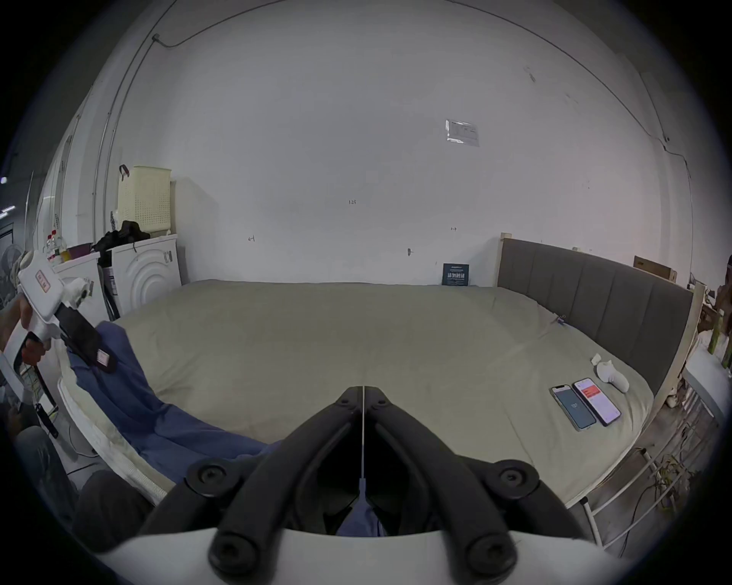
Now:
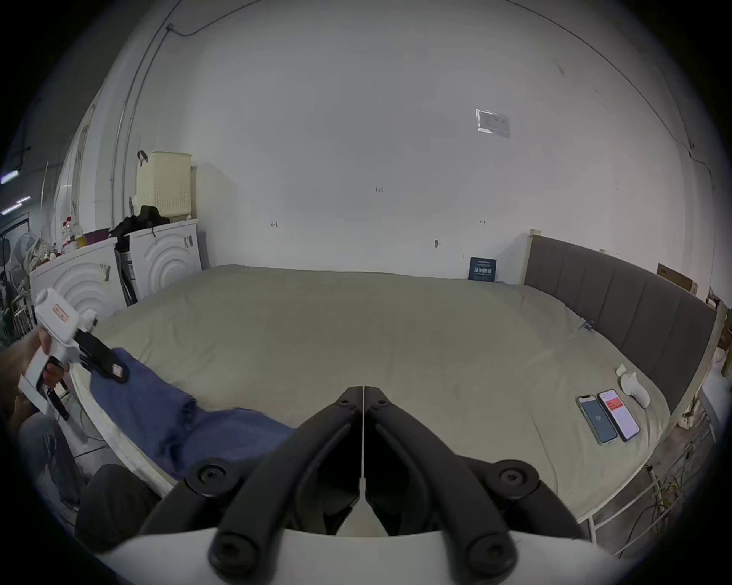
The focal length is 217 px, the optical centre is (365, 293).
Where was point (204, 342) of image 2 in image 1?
[187, 354]
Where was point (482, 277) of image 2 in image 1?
[455, 282]
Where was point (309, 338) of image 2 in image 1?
[286, 347]
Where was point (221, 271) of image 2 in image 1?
[201, 286]
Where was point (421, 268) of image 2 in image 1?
[395, 276]
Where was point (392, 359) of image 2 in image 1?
[365, 362]
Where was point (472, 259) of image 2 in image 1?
[445, 265]
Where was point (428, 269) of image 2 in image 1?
[402, 276]
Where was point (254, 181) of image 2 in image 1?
[231, 196]
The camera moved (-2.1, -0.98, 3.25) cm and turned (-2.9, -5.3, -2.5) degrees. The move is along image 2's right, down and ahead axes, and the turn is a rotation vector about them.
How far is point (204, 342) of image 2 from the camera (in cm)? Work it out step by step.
Match in image 1: (187, 354)
Lens distortion: too large to triangulate
Depth ≈ 47.6 cm
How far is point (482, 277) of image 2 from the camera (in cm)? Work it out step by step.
Match in image 1: (455, 282)
Lens distortion: too large to triangulate
Depth ≈ 120.0 cm
